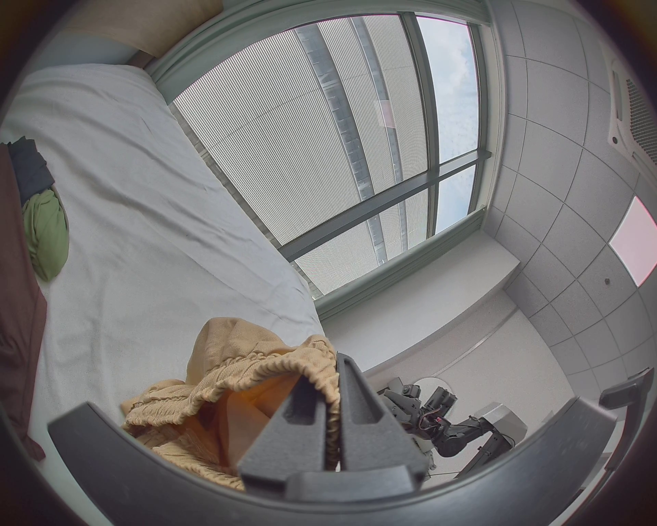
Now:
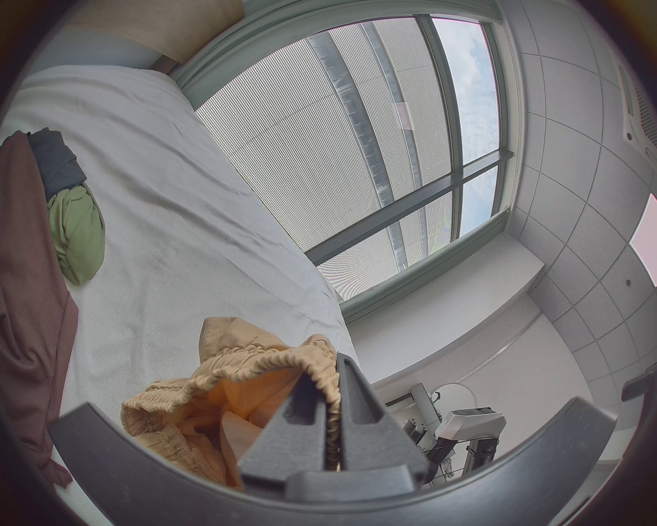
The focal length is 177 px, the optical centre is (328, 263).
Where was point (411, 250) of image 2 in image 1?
[391, 246]
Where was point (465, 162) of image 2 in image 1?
[441, 161]
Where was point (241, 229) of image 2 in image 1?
[205, 225]
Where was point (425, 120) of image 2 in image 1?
[402, 117]
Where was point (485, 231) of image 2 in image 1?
[460, 229]
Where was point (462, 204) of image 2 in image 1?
[438, 201]
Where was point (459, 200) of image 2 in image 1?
[434, 198]
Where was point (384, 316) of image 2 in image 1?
[360, 312]
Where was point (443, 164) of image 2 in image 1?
[421, 162]
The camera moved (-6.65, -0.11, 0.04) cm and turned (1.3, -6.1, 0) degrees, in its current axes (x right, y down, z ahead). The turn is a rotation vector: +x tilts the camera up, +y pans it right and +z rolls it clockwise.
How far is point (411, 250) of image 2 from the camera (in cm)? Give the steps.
In image 1: (391, 246)
Lens distortion: small
Corrected for the turn = (391, 246) rotated by (-1.3, 6.1, 0) degrees = (413, 249)
Parallax in x = 413 - 411 = 2 px, too small to triangulate
Depth ≈ 182.3 cm
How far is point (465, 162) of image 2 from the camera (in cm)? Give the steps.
In image 1: (441, 161)
Lens distortion: too large to triangulate
Depth ≈ 138.8 cm
